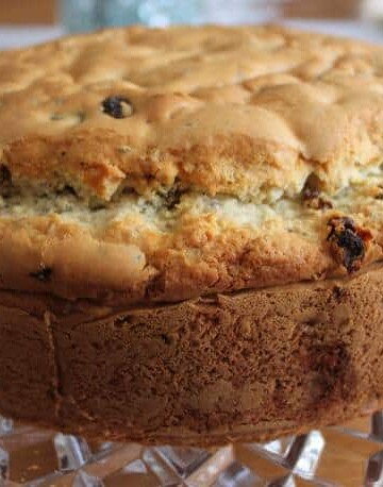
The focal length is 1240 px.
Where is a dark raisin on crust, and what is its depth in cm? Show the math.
Location: (348, 242)
Edges: (339, 217), (356, 269)
Span in pixels = sqrt((356 - 339)**2 + (269 - 217)**2) = 55 px
Physical span ~ 1.4 cm
Depth = focal length * physical span / span in pixels = 1240 * 1.4 / 55 = 31.6 cm
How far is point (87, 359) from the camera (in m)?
0.33
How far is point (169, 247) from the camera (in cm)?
31.4
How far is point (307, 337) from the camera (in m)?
0.33
